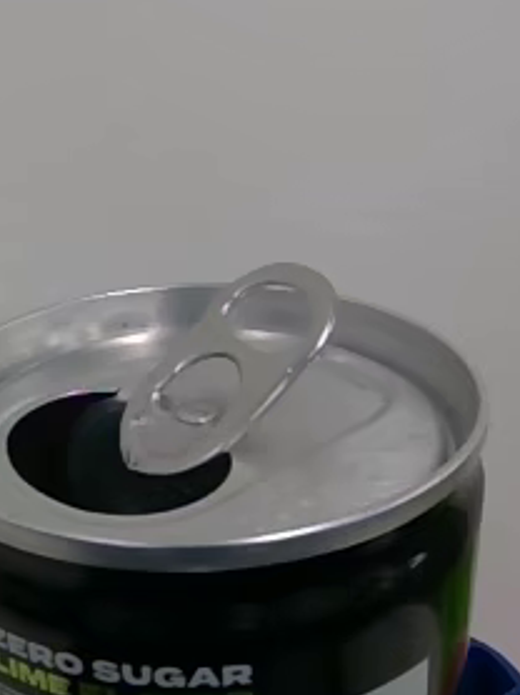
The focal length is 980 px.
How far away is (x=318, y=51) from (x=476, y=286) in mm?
77

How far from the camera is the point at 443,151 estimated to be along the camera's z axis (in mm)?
240

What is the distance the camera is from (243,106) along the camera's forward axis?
214 millimetres

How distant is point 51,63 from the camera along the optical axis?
194mm

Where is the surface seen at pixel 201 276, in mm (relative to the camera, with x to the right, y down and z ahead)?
(-14, -16, 224)

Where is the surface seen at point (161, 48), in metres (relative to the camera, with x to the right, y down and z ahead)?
(-0.021, -0.062, 0.202)

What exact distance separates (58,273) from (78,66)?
0.044 m

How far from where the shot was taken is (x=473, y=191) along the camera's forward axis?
24.7 centimetres

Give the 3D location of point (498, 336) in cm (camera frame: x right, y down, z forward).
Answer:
(6.4, -0.3, 26.7)

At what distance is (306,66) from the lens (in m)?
0.217

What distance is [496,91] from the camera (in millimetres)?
240

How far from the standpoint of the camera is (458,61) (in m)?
0.233

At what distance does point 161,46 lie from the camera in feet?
0.663

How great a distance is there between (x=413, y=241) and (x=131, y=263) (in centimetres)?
7.3

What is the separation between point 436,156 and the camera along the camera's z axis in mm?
239
